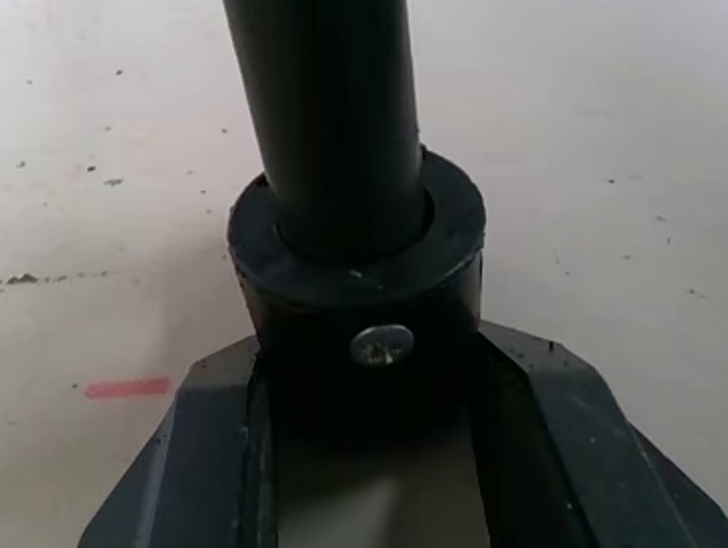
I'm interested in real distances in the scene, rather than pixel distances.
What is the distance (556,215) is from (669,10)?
69mm

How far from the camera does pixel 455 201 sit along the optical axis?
0.084m

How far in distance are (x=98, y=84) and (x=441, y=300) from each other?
98 millimetres

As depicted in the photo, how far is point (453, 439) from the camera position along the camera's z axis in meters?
0.100

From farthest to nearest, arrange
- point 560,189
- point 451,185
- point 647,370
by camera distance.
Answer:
point 560,189
point 647,370
point 451,185

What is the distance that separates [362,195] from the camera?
75mm

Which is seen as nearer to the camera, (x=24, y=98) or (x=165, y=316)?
(x=165, y=316)

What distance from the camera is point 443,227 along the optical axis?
0.082 meters

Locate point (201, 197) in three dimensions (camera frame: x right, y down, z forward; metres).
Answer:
(-0.027, -0.013, 0.128)

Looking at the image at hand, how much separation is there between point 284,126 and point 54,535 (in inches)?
2.30

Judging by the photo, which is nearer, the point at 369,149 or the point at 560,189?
the point at 369,149

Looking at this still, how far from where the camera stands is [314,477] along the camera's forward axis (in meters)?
0.097

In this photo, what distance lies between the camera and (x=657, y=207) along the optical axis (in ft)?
0.433

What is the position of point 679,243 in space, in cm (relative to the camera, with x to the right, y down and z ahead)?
(5.0, -0.5, 12.7)

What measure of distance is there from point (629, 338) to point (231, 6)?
0.076m

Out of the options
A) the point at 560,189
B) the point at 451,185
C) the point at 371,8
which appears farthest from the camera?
the point at 560,189

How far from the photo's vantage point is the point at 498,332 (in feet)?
0.299

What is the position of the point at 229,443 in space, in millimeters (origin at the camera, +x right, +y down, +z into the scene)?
(-12, 15, 69)

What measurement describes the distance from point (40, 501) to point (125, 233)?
0.149 feet

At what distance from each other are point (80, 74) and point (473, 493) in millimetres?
110

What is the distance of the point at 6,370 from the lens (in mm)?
106

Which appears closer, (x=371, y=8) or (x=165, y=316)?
(x=371, y=8)

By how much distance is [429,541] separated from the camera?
0.093 m
